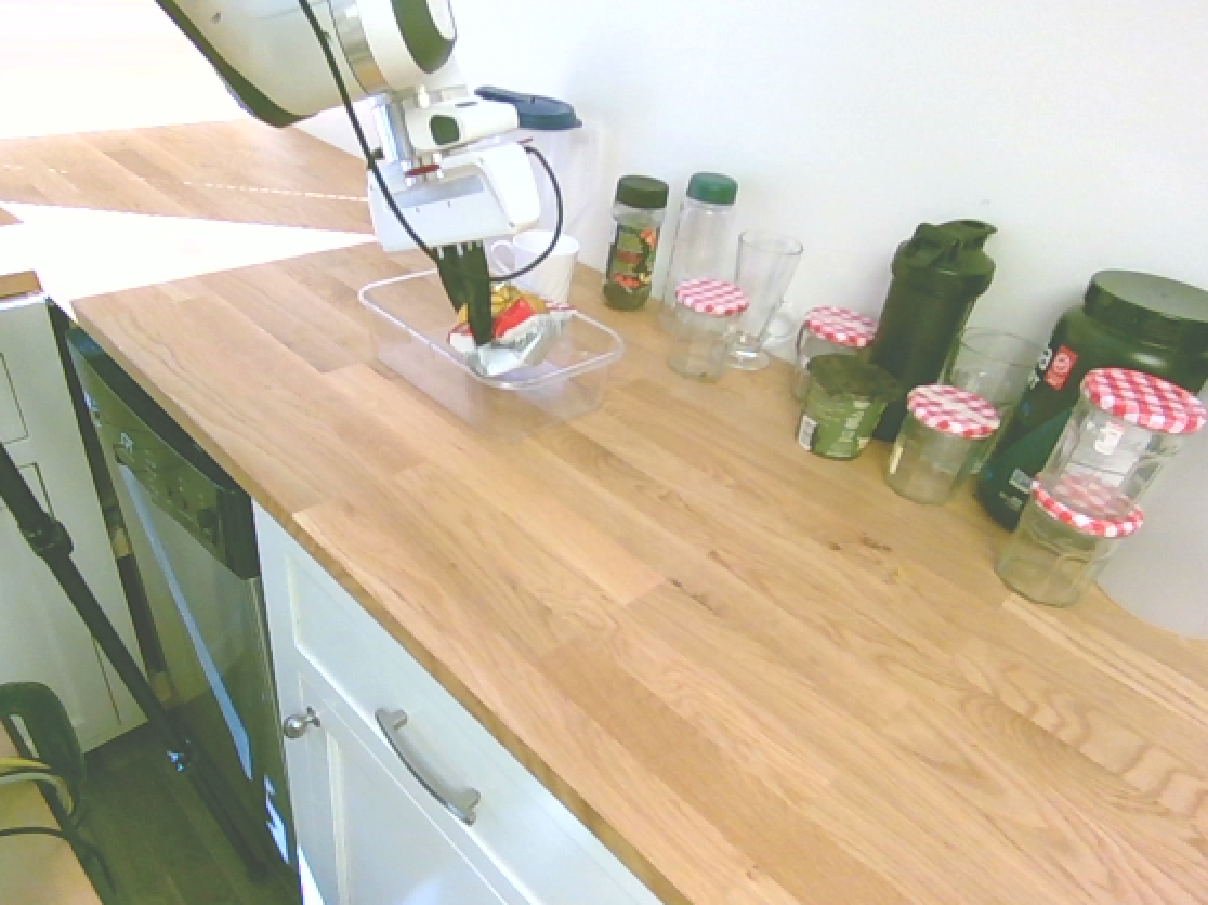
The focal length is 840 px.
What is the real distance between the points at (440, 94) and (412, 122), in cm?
3.3
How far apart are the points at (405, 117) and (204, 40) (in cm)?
18.0
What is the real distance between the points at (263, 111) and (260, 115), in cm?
0.5
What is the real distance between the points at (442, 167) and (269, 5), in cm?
18.1
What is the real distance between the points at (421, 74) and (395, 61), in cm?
2.7
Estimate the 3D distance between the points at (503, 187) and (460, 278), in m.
0.12
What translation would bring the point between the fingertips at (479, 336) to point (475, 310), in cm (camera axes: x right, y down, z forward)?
-0.2, -1.9, -2.6
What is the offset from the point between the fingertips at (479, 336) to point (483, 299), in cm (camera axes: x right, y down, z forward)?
0.6, -3.1, -2.2
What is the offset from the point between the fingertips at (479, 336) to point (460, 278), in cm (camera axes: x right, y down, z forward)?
-1.6, -4.8, -3.4
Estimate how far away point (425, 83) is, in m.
0.70
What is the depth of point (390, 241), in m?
0.83
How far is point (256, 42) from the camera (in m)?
0.61
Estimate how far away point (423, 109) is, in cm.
70.3
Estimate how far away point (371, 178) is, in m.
0.81
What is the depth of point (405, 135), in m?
0.72
